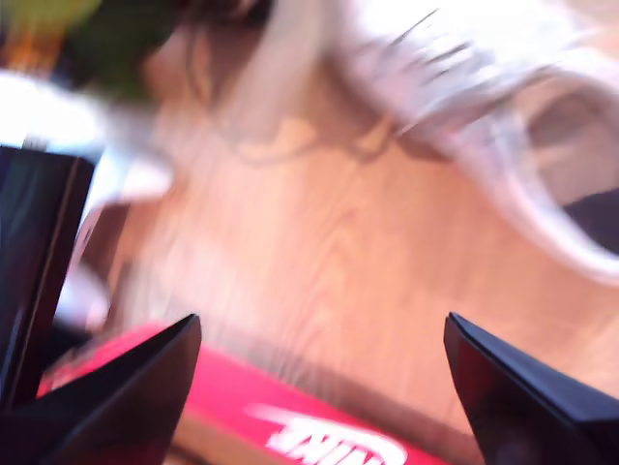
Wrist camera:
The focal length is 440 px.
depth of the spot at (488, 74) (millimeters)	219
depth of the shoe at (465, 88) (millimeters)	225
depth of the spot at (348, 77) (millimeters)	327
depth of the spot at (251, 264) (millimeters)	362
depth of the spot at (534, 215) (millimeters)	243
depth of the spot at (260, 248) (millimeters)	359
